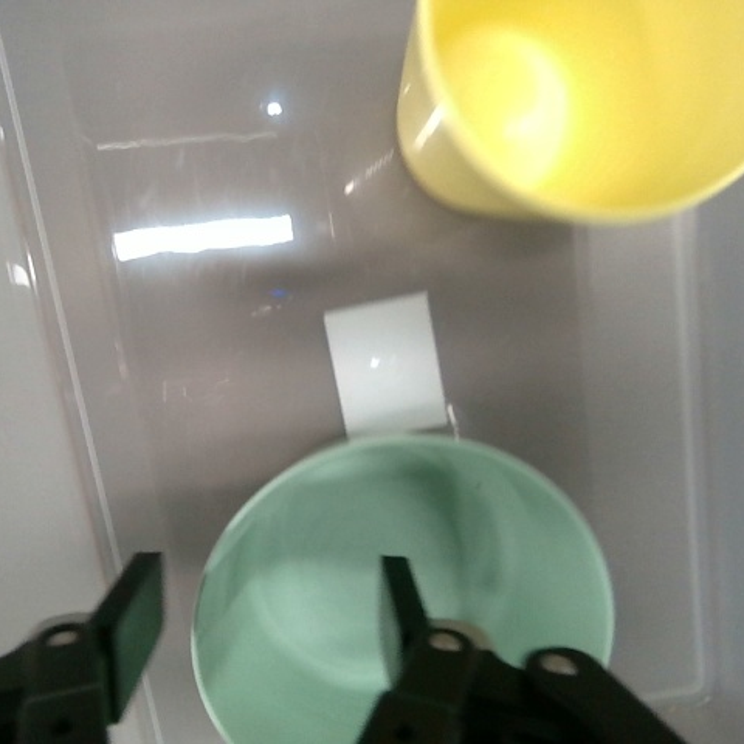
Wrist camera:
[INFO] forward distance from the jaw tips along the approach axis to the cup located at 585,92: 28 mm
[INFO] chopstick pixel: Can't see any chopstick
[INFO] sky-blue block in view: N
